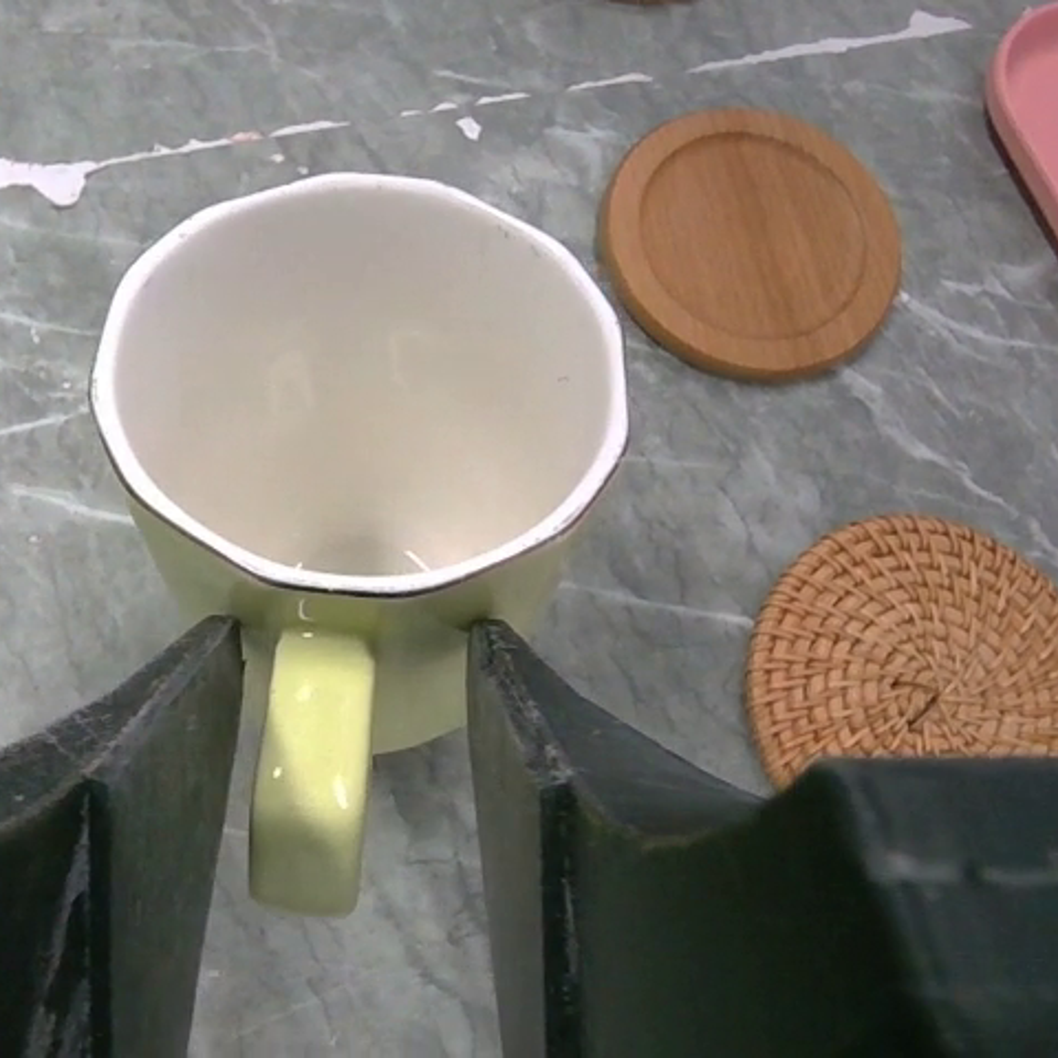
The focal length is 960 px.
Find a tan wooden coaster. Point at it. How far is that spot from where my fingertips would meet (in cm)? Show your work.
Where the fingertips would meet: at (352, 645), depth ≈ 14.9 cm
Tan wooden coaster: at (746, 210), depth ≈ 28.7 cm
Ahead = object depth − fingertip depth = 28.7 − 14.9 = 13.8 cm
Right of the fingertips ≈ 11.3 cm
Down from the fingertips ≈ -11.3 cm
Distance = √(ahead² + right² + down²) = √(13.8² + 11.3² + (-11.3)²) = 21.1 cm
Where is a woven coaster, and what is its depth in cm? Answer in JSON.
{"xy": [920, 644], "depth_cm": 25.4}
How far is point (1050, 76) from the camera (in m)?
0.309
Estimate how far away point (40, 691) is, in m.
0.244
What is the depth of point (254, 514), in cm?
18.6
